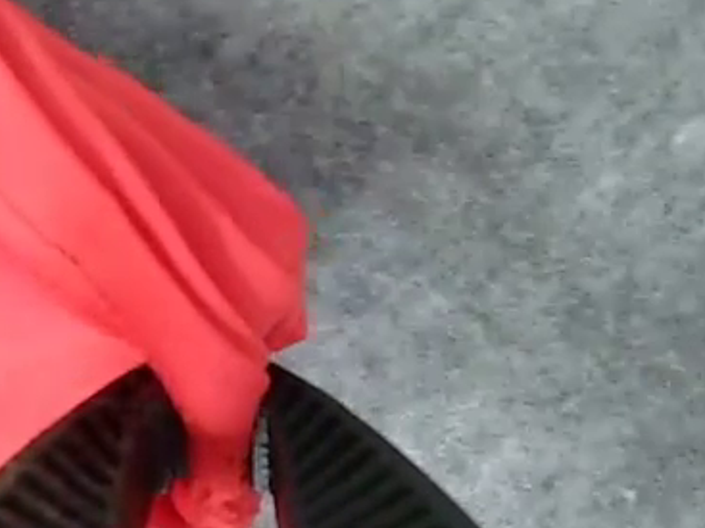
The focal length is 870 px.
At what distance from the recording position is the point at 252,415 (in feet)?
0.412

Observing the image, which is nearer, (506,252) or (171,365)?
(171,365)

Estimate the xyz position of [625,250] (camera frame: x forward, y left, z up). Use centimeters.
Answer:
(15.4, -4.6, 0.2)

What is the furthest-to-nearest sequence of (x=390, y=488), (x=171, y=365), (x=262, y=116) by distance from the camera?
1. (x=262, y=116)
2. (x=171, y=365)
3. (x=390, y=488)

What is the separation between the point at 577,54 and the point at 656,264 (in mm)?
38

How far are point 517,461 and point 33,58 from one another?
108mm

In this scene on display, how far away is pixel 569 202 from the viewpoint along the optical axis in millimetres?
152

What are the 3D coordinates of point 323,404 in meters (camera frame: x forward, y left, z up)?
(0.121, 0.004, -0.020)

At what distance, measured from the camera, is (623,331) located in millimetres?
158

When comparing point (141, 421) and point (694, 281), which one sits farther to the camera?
point (694, 281)

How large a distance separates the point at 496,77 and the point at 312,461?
0.073m

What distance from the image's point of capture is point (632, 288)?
15.6cm

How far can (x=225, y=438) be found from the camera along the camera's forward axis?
0.125 m

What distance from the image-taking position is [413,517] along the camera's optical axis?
0.324 ft

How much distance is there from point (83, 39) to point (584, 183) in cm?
8.9

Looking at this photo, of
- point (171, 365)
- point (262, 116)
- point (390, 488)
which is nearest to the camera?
point (390, 488)

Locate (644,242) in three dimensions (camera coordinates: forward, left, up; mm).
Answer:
(154, -49, 4)

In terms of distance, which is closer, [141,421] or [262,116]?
[141,421]

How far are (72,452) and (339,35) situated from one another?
80 mm

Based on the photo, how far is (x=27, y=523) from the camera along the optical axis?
3.68 inches

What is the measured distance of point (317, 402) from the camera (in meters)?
0.122

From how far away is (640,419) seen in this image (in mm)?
161

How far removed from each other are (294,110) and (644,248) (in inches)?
2.52
